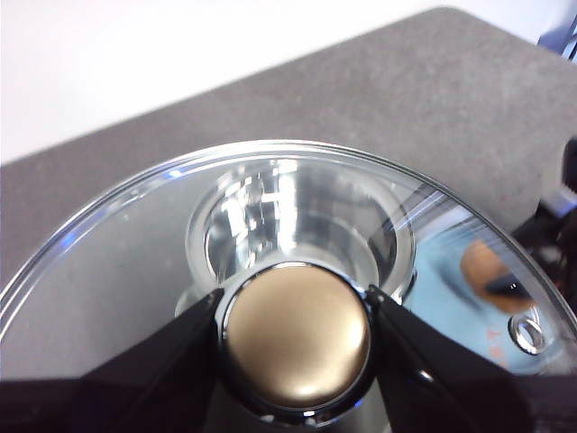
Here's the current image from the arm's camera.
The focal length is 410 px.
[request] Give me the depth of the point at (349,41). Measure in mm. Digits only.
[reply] 948
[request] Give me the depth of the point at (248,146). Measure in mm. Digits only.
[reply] 182
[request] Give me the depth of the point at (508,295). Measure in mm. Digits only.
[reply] 166
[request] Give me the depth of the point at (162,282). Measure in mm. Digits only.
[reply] 170
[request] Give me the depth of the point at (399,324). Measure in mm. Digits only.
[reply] 101
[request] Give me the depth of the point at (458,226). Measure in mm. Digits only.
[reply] 174
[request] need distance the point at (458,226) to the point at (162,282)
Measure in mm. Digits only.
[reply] 126
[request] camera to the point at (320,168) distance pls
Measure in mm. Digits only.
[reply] 181
